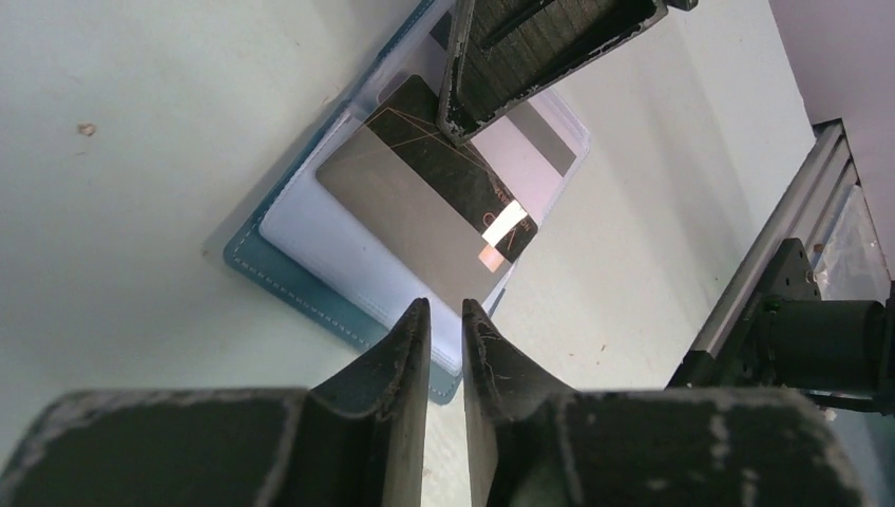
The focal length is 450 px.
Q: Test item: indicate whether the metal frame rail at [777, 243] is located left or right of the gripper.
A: Right.
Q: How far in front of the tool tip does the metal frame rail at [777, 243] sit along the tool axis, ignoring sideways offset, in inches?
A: ~6.4 inches.
